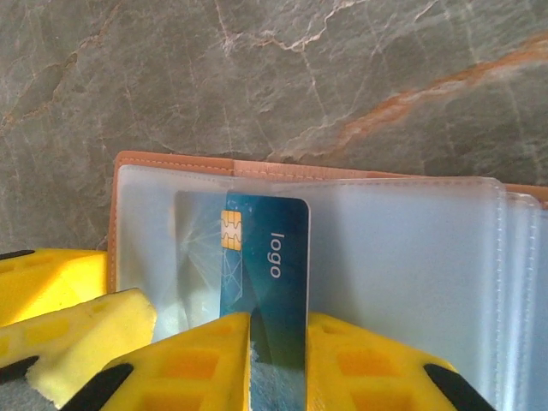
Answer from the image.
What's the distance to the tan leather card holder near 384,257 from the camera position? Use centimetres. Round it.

8cm.

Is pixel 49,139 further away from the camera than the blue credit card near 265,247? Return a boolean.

True

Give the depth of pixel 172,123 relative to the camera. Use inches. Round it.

5in.

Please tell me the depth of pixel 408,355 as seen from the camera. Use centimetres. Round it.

7cm.

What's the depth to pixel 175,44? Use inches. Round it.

5in.

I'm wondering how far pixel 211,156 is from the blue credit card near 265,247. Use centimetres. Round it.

4cm.

